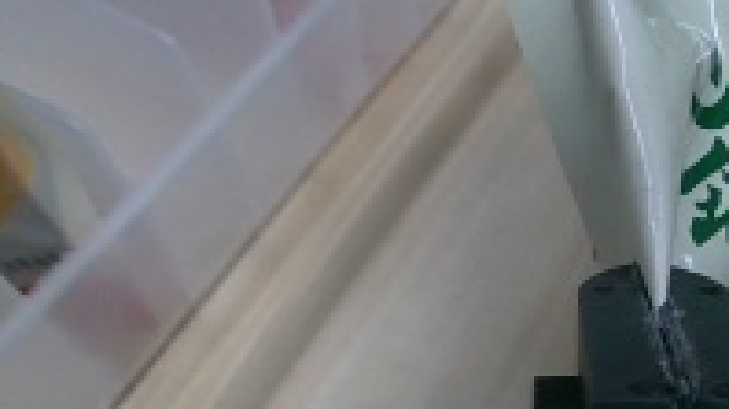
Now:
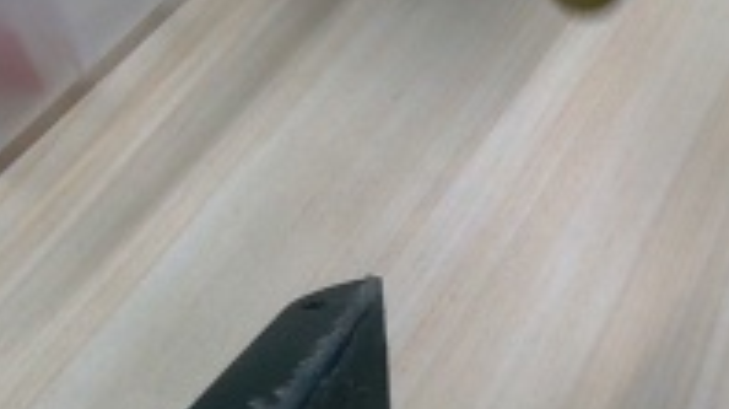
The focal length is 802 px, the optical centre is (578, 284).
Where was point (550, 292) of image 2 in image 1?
out of view
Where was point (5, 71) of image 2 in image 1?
[132, 325]
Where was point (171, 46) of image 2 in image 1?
[260, 267]
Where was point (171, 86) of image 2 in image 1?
[262, 306]
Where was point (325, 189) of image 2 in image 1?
[401, 393]
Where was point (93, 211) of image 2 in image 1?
out of view
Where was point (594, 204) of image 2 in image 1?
hidden
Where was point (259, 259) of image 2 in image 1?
out of view
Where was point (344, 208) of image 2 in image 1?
out of view
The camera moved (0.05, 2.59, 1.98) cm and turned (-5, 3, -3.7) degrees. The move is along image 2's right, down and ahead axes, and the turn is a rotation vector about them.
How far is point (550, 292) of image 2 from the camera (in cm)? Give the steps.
Same point in image 1: out of view, so can't triangulate
Depth ≈ 16.5 cm
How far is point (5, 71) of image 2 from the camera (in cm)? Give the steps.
Same point in image 1: (132, 325)
Lens distortion: too large to triangulate
Depth ≈ 14.1 cm
